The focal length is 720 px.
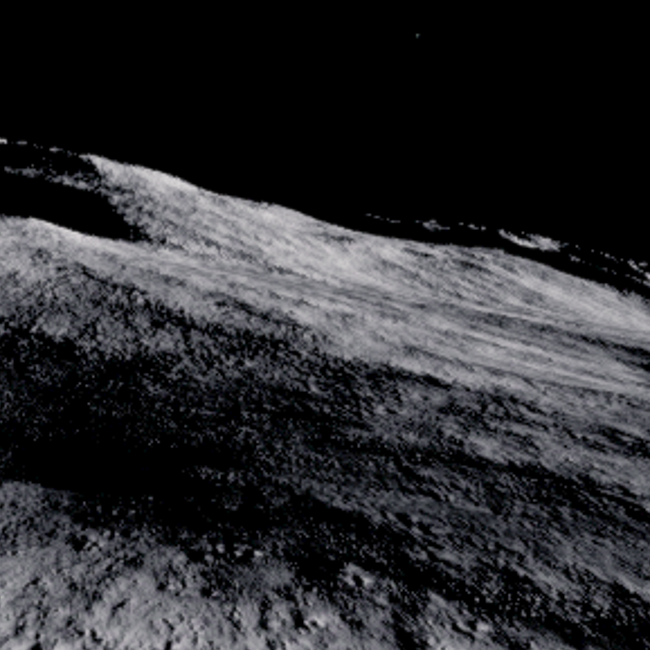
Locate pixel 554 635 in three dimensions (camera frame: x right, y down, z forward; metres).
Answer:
(6.76, 9.24, 20.91)

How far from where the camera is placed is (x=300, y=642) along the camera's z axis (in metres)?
19.3

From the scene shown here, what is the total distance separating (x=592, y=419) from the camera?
2320 inches

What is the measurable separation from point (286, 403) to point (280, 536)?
2604cm

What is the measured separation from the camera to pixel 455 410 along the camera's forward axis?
5661cm

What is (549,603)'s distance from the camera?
23.2 meters

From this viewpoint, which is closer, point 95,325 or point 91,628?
point 91,628

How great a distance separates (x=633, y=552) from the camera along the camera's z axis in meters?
28.9

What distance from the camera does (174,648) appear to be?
18.5 m

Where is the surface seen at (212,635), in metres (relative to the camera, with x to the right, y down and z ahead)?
(-3.08, 8.61, 19.41)

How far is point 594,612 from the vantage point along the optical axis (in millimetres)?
22762

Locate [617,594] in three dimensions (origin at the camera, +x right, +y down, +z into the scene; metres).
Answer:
(10.01, 9.36, 24.38)

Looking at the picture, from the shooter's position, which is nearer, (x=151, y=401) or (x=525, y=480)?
(x=525, y=480)

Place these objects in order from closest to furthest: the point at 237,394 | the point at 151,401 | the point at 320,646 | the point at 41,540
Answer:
the point at 320,646
the point at 41,540
the point at 151,401
the point at 237,394

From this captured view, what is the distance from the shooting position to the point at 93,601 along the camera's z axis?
21.3 metres

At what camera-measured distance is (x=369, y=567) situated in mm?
25386

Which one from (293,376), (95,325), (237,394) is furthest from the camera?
(95,325)

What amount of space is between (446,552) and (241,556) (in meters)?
7.85

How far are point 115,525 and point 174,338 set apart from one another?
47.9 metres

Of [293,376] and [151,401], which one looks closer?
[151,401]

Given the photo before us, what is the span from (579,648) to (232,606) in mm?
10139

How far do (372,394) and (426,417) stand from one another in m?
7.91

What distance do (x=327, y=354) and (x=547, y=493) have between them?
144 feet
